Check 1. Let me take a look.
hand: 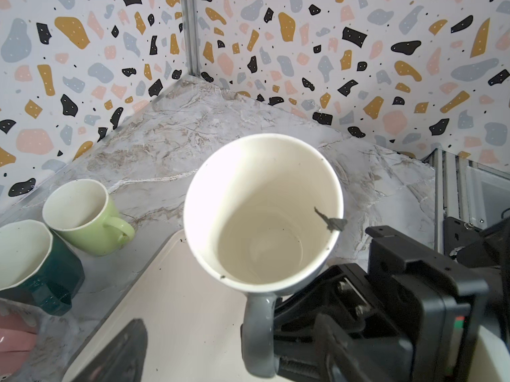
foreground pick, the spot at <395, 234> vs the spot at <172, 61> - The spot at <395, 234>
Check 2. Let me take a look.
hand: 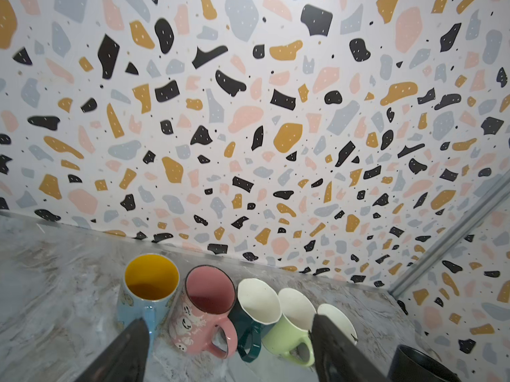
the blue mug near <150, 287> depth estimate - 36.8 cm
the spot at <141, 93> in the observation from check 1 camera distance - 59.7 cm
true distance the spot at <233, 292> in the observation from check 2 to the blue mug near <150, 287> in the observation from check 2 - 14.6 cm
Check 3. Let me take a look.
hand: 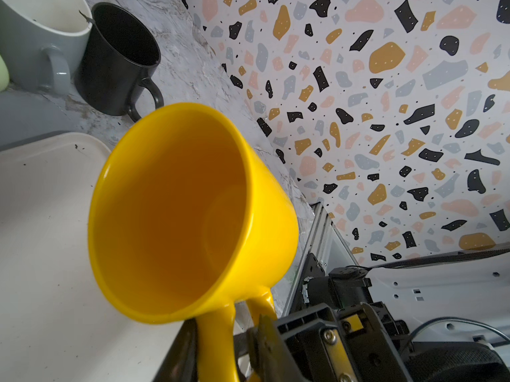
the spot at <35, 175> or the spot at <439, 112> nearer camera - The spot at <35, 175>
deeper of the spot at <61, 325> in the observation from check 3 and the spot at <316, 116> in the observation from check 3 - The spot at <316, 116> in the observation from check 3
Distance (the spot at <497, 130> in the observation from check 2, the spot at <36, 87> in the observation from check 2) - 97.3 cm
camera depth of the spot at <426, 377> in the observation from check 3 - 17.0 cm
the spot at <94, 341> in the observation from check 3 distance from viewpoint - 20.6 cm
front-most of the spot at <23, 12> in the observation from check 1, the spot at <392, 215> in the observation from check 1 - The spot at <23, 12> in the observation from check 1
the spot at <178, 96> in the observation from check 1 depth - 63.4 cm
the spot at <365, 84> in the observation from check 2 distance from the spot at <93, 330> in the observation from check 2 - 64.6 cm
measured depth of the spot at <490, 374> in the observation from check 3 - 16.5 cm
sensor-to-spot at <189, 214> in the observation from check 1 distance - 12.0 cm
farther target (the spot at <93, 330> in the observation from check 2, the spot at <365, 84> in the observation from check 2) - The spot at <365, 84> in the observation from check 2
